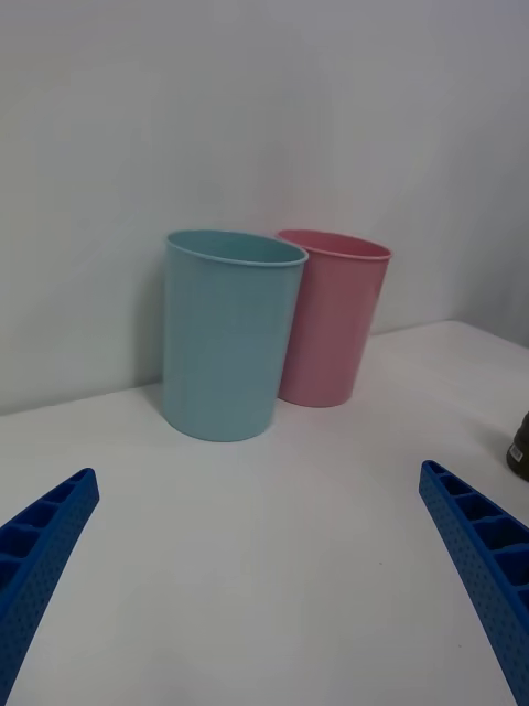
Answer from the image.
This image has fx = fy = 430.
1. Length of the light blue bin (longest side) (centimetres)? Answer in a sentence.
I'd guess 26.5 cm.
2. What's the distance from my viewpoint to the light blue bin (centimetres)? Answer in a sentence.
I'd say 44.1 cm.
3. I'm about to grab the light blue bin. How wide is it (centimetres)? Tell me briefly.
Somewhere near 13.9 cm.
